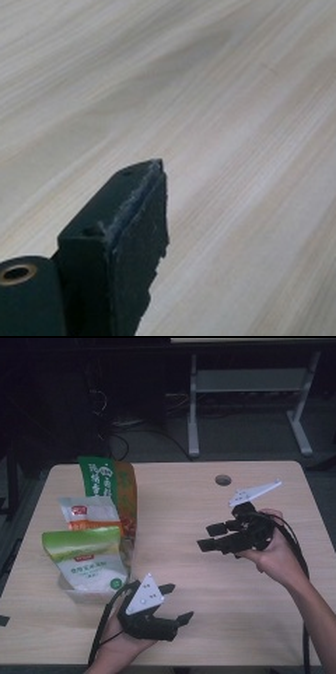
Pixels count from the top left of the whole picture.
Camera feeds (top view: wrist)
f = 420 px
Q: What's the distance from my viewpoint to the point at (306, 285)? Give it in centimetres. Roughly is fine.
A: About 17 centimetres from the camera.
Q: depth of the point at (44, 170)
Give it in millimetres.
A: Its depth is about 231 millimetres.
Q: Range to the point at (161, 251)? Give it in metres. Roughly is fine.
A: Depth: 0.10 metres.
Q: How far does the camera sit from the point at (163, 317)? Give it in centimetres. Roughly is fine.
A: Somewhere near 17 centimetres.
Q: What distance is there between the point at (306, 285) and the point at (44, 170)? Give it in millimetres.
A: About 143 millimetres apart.
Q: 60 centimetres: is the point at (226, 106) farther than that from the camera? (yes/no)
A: no
